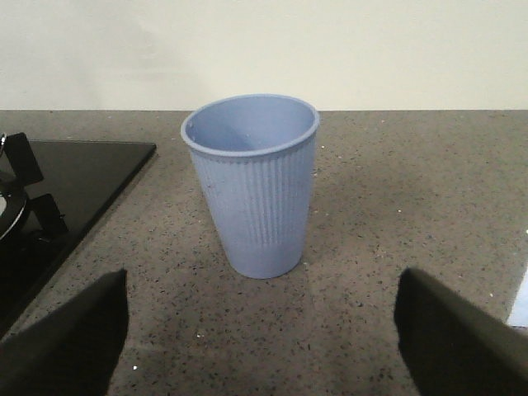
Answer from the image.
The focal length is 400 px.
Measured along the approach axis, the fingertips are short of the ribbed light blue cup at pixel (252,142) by 6.7 in.
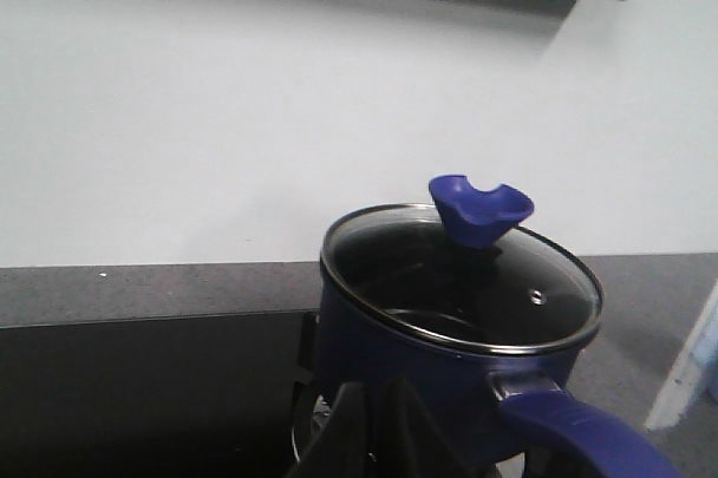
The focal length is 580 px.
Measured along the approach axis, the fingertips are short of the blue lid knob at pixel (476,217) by 8.0 in.
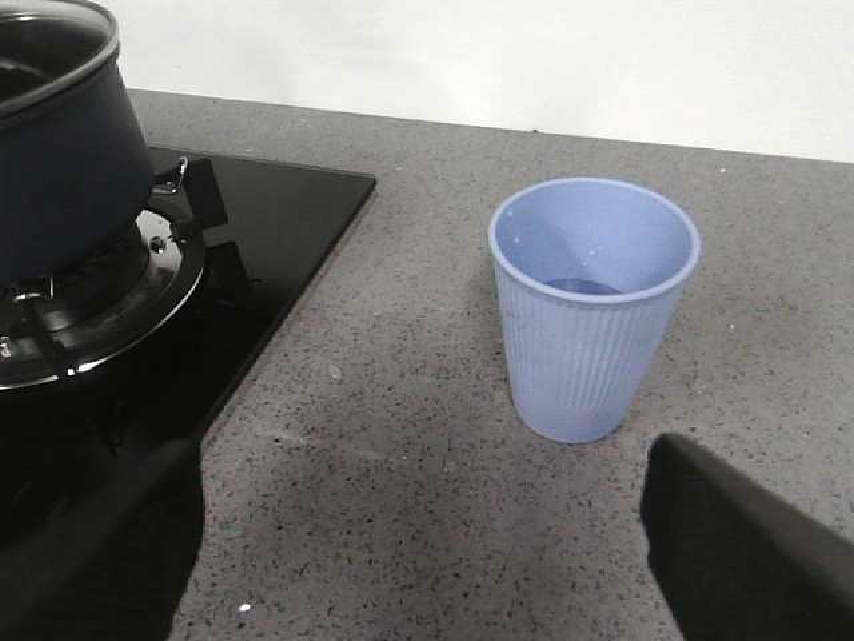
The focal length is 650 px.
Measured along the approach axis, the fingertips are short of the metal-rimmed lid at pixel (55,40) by 11.7 in.
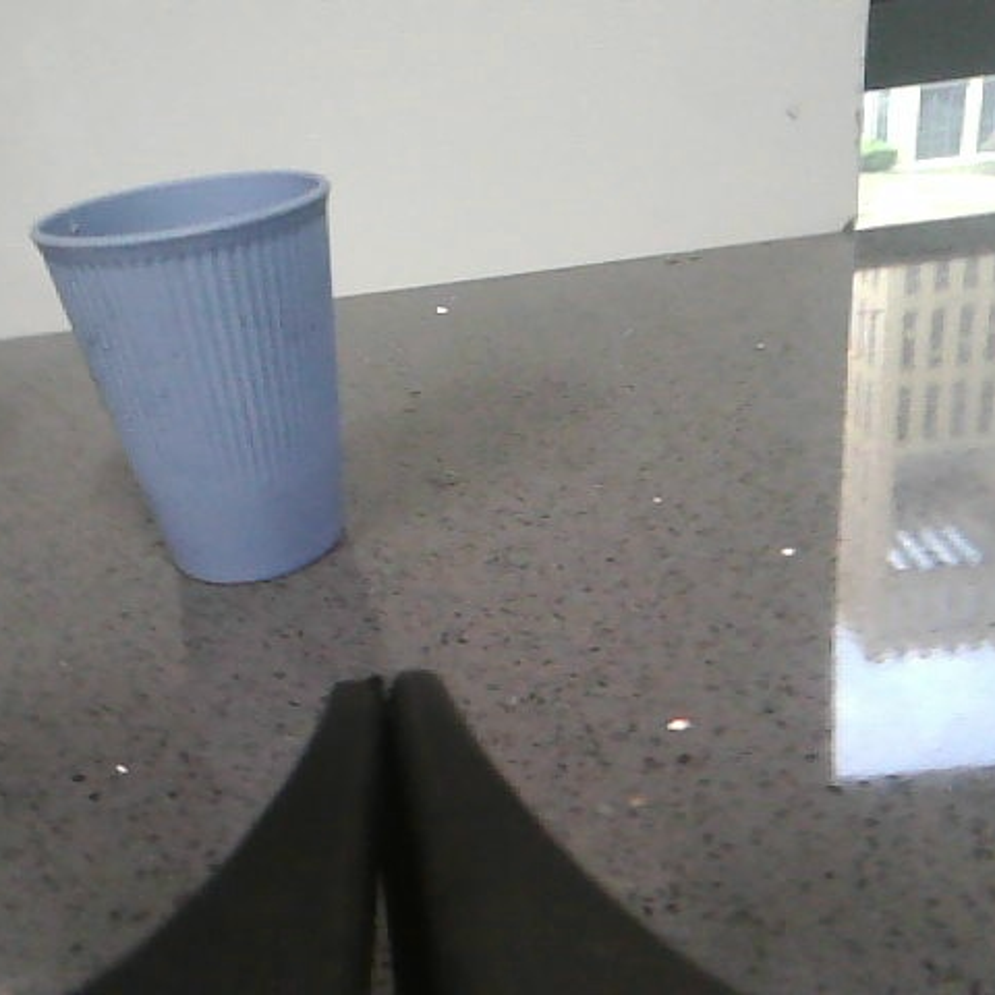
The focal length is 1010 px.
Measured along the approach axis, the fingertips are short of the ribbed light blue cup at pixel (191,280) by 6.1 in.
